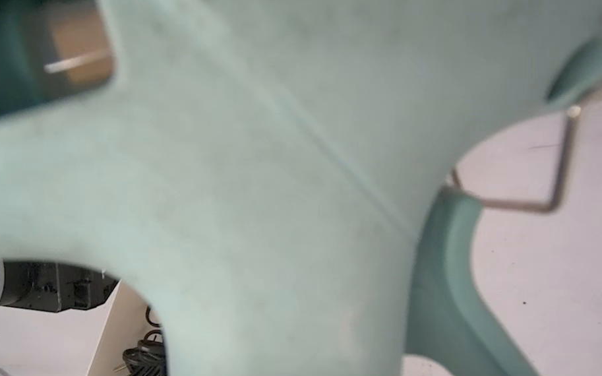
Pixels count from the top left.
**Ranking the spot at [555, 306] and the spot at [78, 362] by distance from the camera, which comes out farther?**
spot at [78, 362]

**Report the depth value at the spot at [277, 20]. In m, please.**
0.045

**How far apart, point to point, are the spot at [277, 20] and the spot at [125, 41], in m?**
0.015

**How far is the spot at [223, 246] from me, looking through this camera, in m?**
0.049

**what depth is the spot at [140, 39] at
In m, please.**
0.044

**distance from camera to the spot at [125, 41], in m?**
0.044

**What's the depth to the spot at [130, 132], in m?**
0.045

